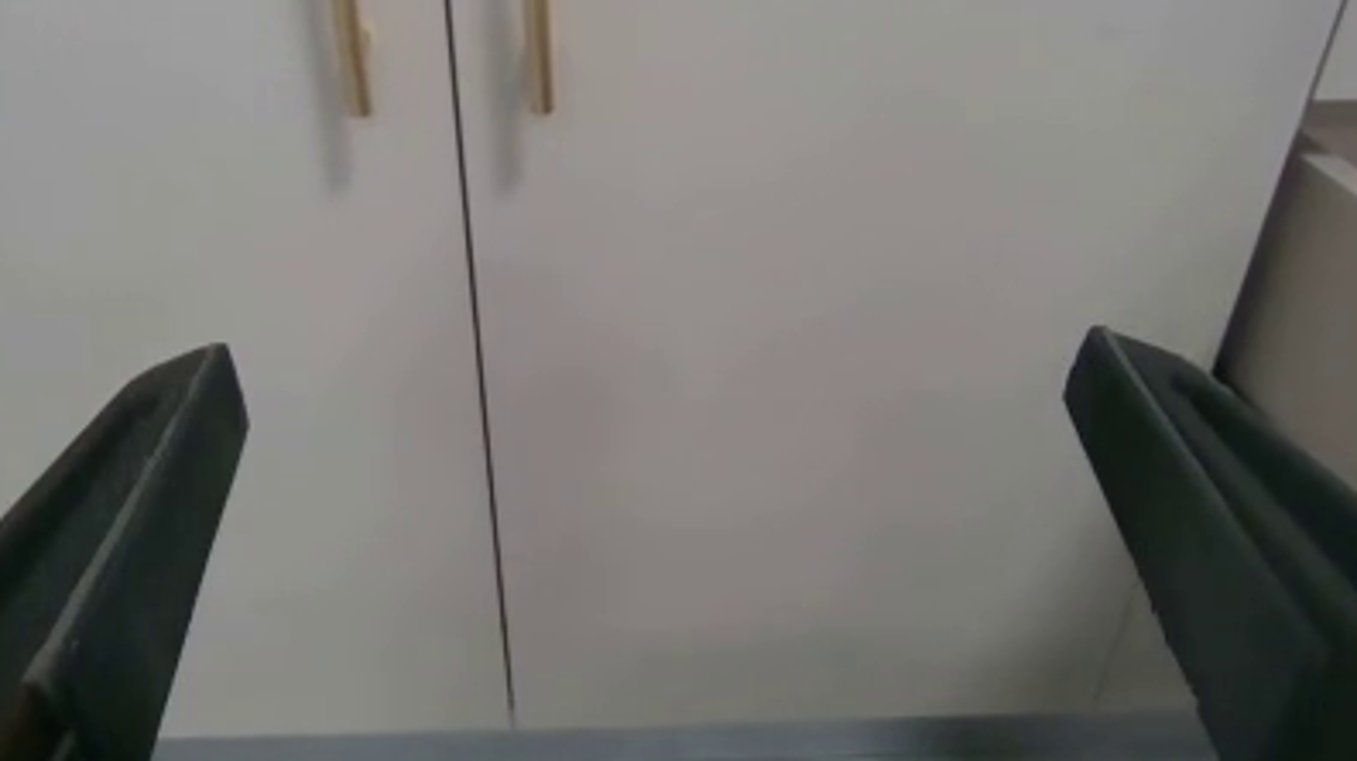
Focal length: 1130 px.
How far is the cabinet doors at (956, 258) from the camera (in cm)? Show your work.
Physical size ~ 39.9 cm
Opposite edges: (478, 258), (1245, 258)
Size in the image = 1245 - 478 = 767 px
Depth = focal length * physical size / size in the image = 1130 * 39.9 / 767 = 58.8 cm
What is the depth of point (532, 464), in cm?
65.9
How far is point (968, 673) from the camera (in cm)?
77.6
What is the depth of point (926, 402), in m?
0.64
